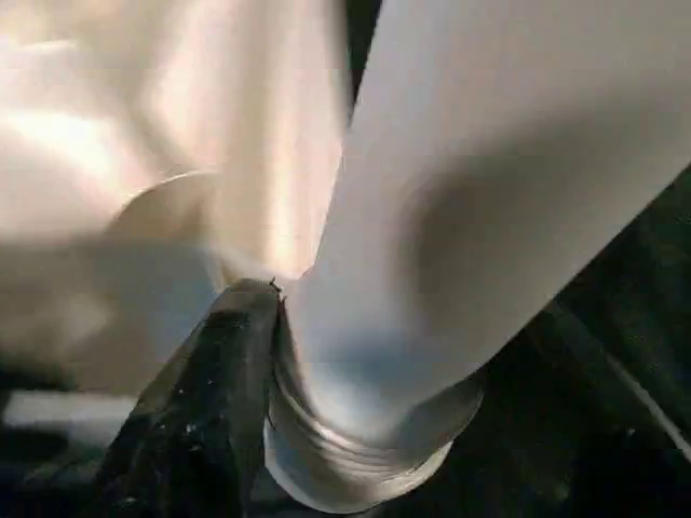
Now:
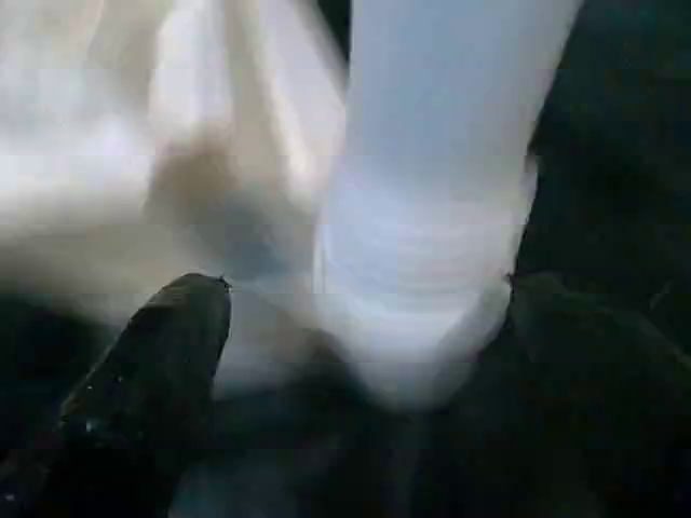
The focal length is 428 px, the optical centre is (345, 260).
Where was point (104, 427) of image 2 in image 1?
on the gripper
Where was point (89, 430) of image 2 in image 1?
on the gripper
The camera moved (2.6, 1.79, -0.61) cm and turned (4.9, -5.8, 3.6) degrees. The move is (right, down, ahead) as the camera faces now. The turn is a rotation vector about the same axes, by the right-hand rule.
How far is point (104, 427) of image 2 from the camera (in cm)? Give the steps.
Match in image 1: it moves with the camera, so can't triangulate
Estimated depth ≈ 5.3 cm
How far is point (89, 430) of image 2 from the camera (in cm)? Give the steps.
Match in image 1: it moves with the camera, so can't triangulate
Estimated depth ≈ 5.2 cm
